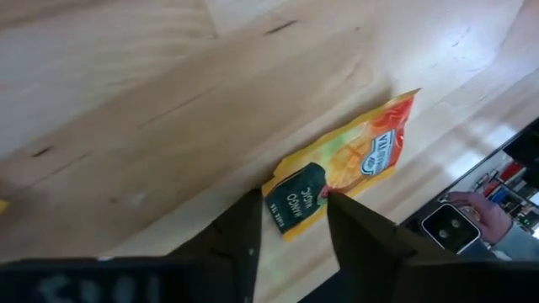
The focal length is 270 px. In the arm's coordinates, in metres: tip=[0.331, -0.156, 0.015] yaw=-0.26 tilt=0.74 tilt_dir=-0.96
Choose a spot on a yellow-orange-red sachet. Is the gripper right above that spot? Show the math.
Yellow-orange-red sachet: at (345, 162)
Where the gripper would land: (290, 195)
Error right in the image ~ 0.026 m
Error up in the image ~ 0.006 m
Image right, in the arm's axes = (cos(yaw), sin(yaw)) = (cos(-0.26), sin(-0.26)) = (0.966, -0.257)
Image up, in the arm's axes = (-sin(yaw), cos(yaw)) = (0.257, 0.966)
Move = error right * image right + error up * image up = 0.026 * (0.966, -0.257) + 0.006 * (0.257, 0.966) = (0.027, -0.001) m
Target = tip + move = (0.331, -0.156) + (0.027, -0.001) = (0.358, -0.157) m
Length of the move = sqrt(0.027**2 + (-0.001)**2) = 0.027 m
Lined up (within 0.02 m)? 0.027 >= 0.02, so no
